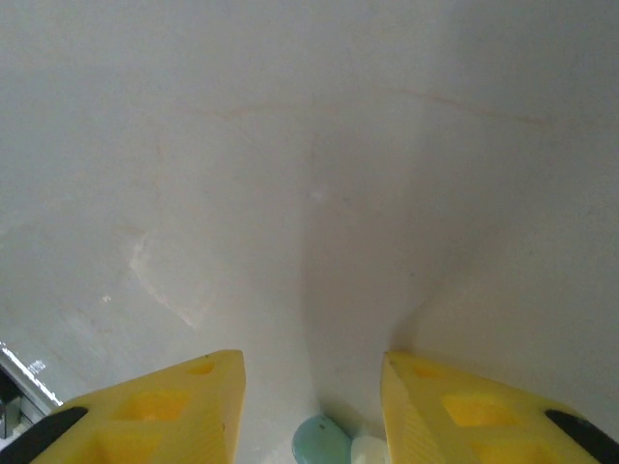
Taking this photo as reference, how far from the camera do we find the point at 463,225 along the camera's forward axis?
0.073 metres

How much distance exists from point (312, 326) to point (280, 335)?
0.013m

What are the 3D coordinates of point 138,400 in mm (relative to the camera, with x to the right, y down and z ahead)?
(-31, 31, 69)

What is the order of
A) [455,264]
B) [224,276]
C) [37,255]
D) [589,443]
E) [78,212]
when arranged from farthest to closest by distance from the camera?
[37,255], [78,212], [224,276], [455,264], [589,443]

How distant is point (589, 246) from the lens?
2.54 inches

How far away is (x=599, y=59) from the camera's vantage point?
0.180 ft

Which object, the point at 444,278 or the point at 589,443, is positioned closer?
the point at 589,443

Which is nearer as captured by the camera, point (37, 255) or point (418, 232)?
point (418, 232)

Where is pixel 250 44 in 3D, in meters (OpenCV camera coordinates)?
(-0.012, -0.039, 0.079)

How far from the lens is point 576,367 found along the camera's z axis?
0.073m

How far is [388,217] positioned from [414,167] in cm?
1.2

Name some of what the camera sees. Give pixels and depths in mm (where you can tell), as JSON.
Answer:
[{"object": "tiny blue-green loose bud", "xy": [322, 440], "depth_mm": 104}, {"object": "tabletop", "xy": [289, 144], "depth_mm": 84}, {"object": "paler bud", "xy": [368, 451]}]

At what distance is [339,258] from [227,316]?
1.83 inches

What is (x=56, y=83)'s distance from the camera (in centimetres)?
11.1

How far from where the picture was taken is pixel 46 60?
109 mm

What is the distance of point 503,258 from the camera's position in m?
0.072

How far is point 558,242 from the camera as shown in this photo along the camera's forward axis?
0.066m

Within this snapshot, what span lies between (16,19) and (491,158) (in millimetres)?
132
